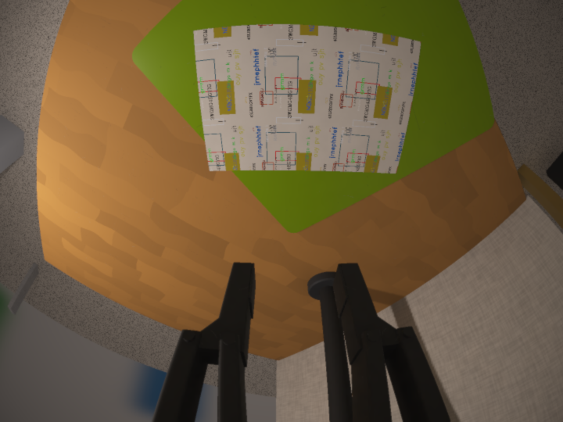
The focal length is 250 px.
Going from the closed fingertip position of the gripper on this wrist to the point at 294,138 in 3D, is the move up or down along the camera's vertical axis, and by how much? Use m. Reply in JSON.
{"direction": "up", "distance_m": 0.133}

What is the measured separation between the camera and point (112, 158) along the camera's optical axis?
362 mm

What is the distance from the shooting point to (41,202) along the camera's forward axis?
41.7 cm

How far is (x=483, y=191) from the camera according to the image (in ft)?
1.30

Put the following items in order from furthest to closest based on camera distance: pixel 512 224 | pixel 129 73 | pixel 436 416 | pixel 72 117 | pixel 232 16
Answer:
pixel 512 224 > pixel 72 117 > pixel 129 73 > pixel 232 16 > pixel 436 416

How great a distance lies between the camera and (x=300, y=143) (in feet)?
1.16

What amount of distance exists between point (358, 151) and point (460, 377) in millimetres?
514

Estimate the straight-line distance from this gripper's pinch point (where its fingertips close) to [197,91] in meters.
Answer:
0.29

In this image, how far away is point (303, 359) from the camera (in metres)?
0.80

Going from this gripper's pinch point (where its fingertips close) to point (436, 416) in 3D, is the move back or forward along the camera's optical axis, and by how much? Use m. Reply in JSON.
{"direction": "back", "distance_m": 0.069}

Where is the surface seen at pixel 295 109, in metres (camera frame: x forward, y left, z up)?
(0.322, -0.018, 0.137)

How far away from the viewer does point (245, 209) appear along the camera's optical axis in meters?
0.43

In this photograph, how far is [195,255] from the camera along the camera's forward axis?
0.51 m

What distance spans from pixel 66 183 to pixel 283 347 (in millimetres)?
812

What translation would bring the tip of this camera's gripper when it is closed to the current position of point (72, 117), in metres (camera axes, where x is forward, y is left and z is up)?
(0.187, 0.361, 0.190)

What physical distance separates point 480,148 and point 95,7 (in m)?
0.65

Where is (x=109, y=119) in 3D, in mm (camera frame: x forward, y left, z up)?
(320, 272, 144)

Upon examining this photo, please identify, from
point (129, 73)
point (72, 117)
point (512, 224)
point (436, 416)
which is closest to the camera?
point (436, 416)

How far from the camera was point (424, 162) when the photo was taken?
1.204 ft

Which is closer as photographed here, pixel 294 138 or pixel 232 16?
pixel 232 16

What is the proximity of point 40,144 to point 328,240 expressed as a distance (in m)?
0.61

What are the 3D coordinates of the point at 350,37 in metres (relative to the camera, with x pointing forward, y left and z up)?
(0.259, -0.086, 0.216)

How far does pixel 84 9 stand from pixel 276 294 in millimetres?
679

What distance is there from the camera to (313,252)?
494 millimetres

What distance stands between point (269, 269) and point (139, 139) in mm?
356

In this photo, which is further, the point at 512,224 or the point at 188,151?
the point at 512,224
